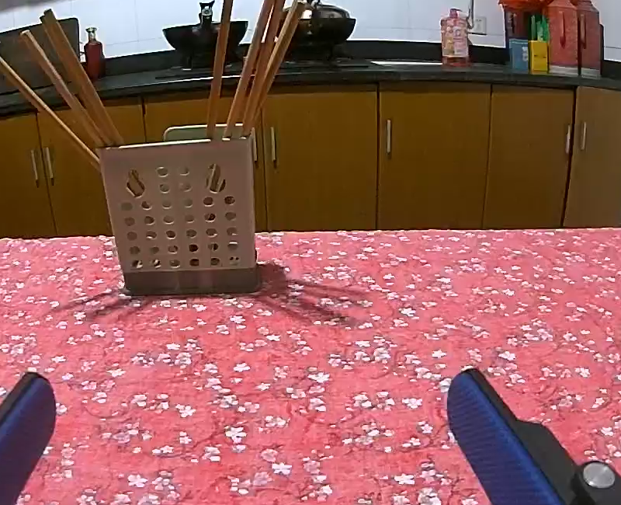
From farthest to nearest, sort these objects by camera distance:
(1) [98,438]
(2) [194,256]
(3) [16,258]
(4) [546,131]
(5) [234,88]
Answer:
(4) [546,131]
(5) [234,88]
(3) [16,258]
(2) [194,256]
(1) [98,438]

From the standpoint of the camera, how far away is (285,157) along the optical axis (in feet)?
5.07

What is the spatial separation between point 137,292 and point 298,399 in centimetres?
20.9

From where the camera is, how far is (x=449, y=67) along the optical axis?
1.61m

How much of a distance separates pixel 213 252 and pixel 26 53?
6.356 ft

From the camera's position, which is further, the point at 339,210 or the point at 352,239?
the point at 339,210

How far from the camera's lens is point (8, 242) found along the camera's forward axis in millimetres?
537

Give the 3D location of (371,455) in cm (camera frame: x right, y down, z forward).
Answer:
(3.8, 11.8, 26.0)

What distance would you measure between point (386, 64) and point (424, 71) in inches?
15.33

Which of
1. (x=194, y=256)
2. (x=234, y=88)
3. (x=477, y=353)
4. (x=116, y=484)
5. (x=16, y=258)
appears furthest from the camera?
(x=234, y=88)

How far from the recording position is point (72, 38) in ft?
5.75

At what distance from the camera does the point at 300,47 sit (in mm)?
1637

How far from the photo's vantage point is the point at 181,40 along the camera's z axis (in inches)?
60.80

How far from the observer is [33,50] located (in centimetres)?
29.9

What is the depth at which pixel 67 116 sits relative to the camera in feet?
4.57

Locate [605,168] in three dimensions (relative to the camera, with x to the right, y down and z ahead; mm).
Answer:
(1245, -335, 1697)

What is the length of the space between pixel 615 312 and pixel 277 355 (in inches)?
12.79

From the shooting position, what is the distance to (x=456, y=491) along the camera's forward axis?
23.2cm

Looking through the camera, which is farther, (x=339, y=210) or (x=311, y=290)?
(x=339, y=210)

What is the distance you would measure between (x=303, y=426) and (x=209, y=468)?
6.5 cm

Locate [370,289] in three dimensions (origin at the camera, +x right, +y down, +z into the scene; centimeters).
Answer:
(5.7, 3.4, 44.6)

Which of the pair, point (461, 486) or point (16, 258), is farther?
point (16, 258)

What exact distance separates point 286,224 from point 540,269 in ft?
3.97
